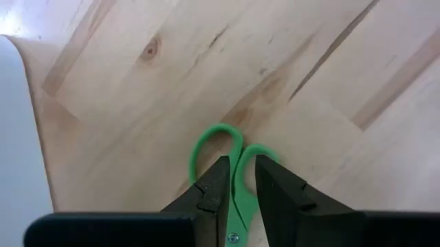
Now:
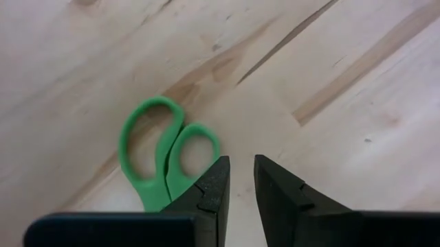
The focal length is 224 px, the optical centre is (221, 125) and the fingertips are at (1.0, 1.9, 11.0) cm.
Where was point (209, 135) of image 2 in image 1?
[269, 153]
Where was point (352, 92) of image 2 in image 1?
[416, 87]
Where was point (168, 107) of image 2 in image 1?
[227, 132]
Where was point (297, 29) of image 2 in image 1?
[340, 37]
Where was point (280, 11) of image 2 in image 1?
[319, 24]
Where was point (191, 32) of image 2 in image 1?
[238, 63]
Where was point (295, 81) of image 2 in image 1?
[348, 87]
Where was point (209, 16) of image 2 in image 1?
[252, 45]
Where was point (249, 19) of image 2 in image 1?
[291, 38]
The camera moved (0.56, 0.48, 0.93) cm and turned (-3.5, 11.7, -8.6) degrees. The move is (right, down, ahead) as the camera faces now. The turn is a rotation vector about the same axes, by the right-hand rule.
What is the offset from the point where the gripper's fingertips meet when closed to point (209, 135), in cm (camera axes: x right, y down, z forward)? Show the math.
Same point in image 1: (269, 153)
Lens distortion: small
Without the rotation = (269, 153) rotated by (3.5, -11.7, 8.6) degrees = (219, 142)
Disparity in x = 219 - 209 = 10 px
Pixels from centre = 219 - 221 = -2 px
Depth = (focal length * move right - pixels from centre * move ahead) / disparity = (224 * 0.56 - (-2) * 0.93) / 10 = (125.44 - (-1.86)) / 10 = 127.3 / 10 = 12.7 cm
Right of the camera = (x - centre x) * depth / focal length = (209 - 221) * 12.7 / 224 = -0.7 cm
Down from the camera = (y - centre y) * depth / focal length = (135 - 125) * 12.7 / 224 = 0.6 cm
From the fingertips = (right, down, depth) - fingertips = (-0.7, 0.6, 12.7) - (1.0, 1.9, 11.0) = (-1.7, -1.3, 1.7) cm
Is that point where the fingertips would close? no
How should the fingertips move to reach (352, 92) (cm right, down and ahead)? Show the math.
Same point in image 1: (416, 87)
Lens distortion: small
Without the rotation = (416, 87) rotated by (3.5, -11.7, 8.6) degrees = (352, 102)
Disparity in y = 102 - 92 = 10 px
Pixels from centre = 102 - 125 = -23 px
Depth = (focal length * move down - pixels from centre * move ahead) / disparity = (224 * 0.48 - (-23) * 0.93) / 10 = (107.52 - (-21.39)) / 10 = 128.91 / 10 = 12.9 cm
Right of the camera = (x - centre x) * depth / focal length = (352 - 221) * 12.9 / 224 = 7.5 cm
Down from the camera = (y - centre y) * depth / focal length = (92 - 125) * 12.9 / 224 = -1.9 cm
From the fingertips = (right, down, depth) - fingertips = (7.5, -1.9, 12.9) - (1.0, 1.9, 11.0) = (6.5, -3.8, 1.9) cm
Is that point where the fingertips would close? no
